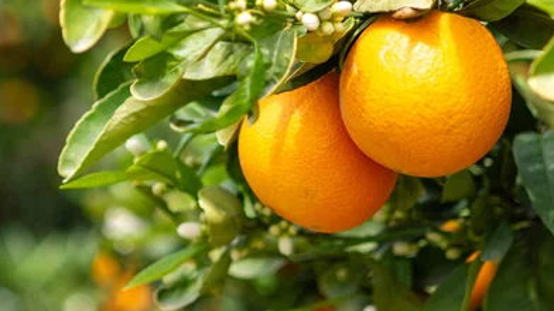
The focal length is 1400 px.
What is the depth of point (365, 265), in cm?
78.1
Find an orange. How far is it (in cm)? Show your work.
Position in the image: (426, 94)
Edges: (341, 99), (510, 86)
Apparent span = sqrt((510 - 341)**2 + (99 - 86)**2) = 169 px
Physical span ~ 7.5 cm
Distance from the camera = focal length * physical span / apparent span = 1400 * 7.5 / 169 = 62.1 cm
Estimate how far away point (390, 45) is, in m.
0.619
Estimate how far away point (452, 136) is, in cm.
61.3
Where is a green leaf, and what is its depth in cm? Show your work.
Position in the image: (120, 123)
Edges: (58, 159), (218, 81)
Apparent span = sqrt((218 - 58)**2 + (159 - 81)**2) = 178 px
Physical span ~ 8.3 cm
Distance from the camera = focal length * physical span / apparent span = 1400 * 8.3 / 178 = 65.3 cm
